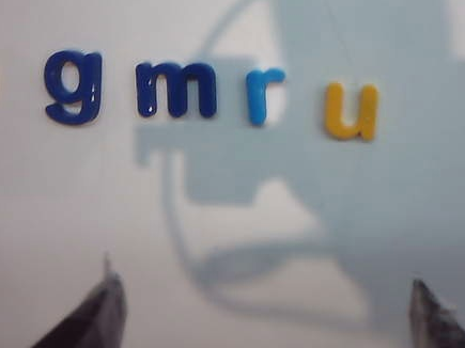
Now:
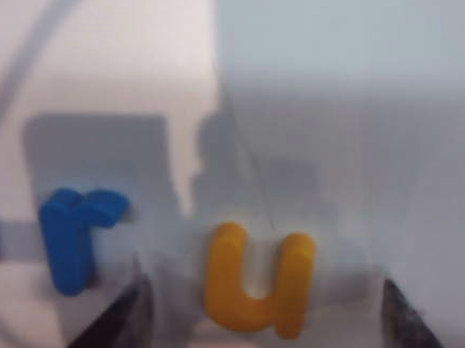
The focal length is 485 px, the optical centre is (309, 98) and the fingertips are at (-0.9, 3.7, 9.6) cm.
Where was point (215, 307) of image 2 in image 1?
[330, 124]
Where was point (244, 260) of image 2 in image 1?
[342, 102]
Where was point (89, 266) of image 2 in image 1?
[266, 109]
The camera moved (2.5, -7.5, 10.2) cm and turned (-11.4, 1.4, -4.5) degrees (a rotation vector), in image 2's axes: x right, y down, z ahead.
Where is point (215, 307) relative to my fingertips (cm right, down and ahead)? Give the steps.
In image 1: (330, 124)
Lens distortion: small
Without the rotation = (330, 124) rotated by (11.4, -1.4, 4.5) degrees = (320, 28)
Parallax in y = 28 − 307 = -279 px
Pixels from centre = 28 − 98 = -70 px
Depth = (focal length × move down − pixels from centre × move ahead) ÷ parallax = (485 × (-7.5) − (-70) × 10.2) ÷ (-279) = (-3637.5 − (-714)) ÷ (-279) = -2923.5 ÷ (-279) = 10.5 cm
Right of the camera = (x − centre x) × depth ÷ focal length = (215 − 309) × 10.5 ÷ 485 = -2.0 cm
Down from the camera = (y − centre y) × depth ÷ focal length = (307 − 98) × 10.5 ÷ 485 = 4.5 cm
From the fingertips = (right, down, depth) − fingertips = (-2.0, 4.5, 10.5) − (-0.9, 3.7, 9.6) = (-1.1, 0.8, 0.9) cm
Is that point where the fingertips would close? maybe
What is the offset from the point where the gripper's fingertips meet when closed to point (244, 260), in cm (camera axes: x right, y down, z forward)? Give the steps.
In image 1: (342, 102)
Lens distortion: small
Without the rotation = (342, 102) rotated by (11.4, -1.4, 4.5) degrees = (334, 7)
Parallax in y = 7 − 260 = -253 px
Pixels from centre = 7 − 98 = -91 px
Depth = (focal length × move down − pixels from centre × move ahead) ÷ parallax = (485 × (-7.5) − (-91) × 10.2) ÷ (-253) = (-3637.5 − (-928.2)) ÷ (-253) = -2709.3 ÷ (-253) = 10.7 cm
Right of the camera = (x − centre x) × depth ÷ focal length = (244 − 309) × 10.7 ÷ 485 = -1.4 cm
Down from the camera = (y − centre y) × depth ÷ focal length = (260 − 98) × 10.7 ÷ 485 = 3.6 cm
From the fingertips = (right, down, depth) − fingertips = (-1.4, 3.6, 10.7) − (-0.9, 3.7, 9.6) = (-0.5, -0.1, 1.1) cm
Is that point where the fingertips would close? maybe
